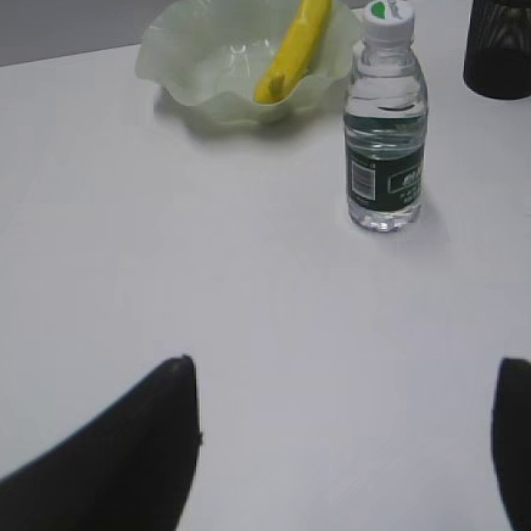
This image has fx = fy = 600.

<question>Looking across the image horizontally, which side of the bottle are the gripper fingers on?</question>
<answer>left</answer>
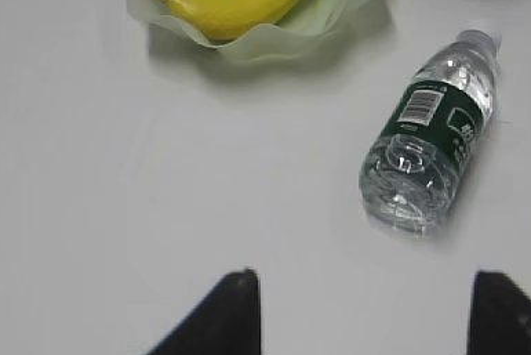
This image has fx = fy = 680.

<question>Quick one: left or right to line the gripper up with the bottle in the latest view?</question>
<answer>right</answer>
